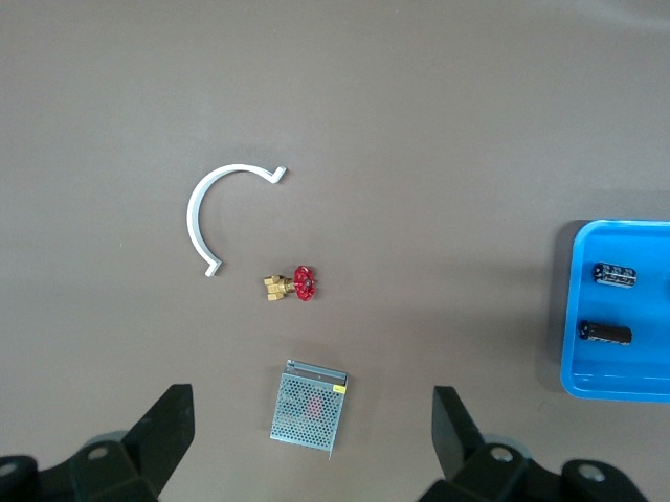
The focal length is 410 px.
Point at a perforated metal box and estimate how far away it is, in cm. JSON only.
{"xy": [310, 397], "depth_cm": 61.8}
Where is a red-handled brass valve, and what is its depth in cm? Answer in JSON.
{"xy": [304, 282], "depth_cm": 58.4}
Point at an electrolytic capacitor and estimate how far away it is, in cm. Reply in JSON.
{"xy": [620, 276], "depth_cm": 56.7}
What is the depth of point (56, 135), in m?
0.625
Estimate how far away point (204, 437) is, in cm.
67.2
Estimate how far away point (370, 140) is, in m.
0.595
